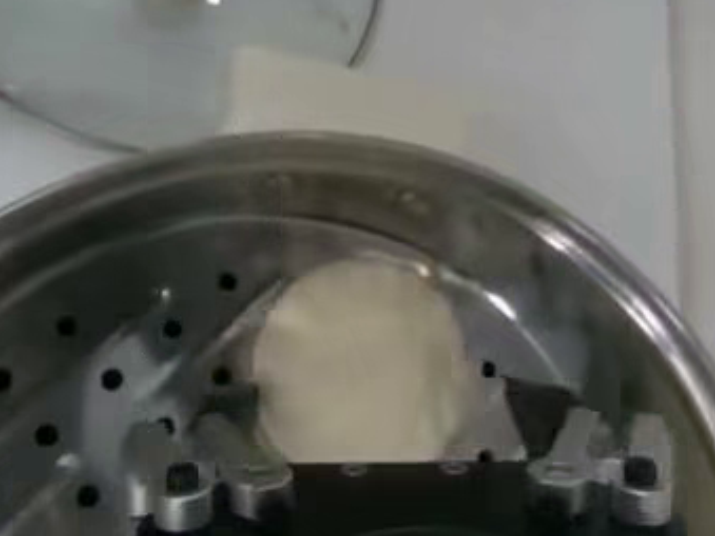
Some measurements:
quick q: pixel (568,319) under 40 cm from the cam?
Yes
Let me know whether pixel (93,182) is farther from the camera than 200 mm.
Yes
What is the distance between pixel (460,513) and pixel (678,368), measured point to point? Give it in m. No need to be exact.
0.15 m
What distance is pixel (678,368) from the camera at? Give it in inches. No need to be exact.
11 in
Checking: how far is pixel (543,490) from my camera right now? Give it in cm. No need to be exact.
15 cm
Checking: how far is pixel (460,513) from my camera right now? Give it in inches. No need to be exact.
6 in
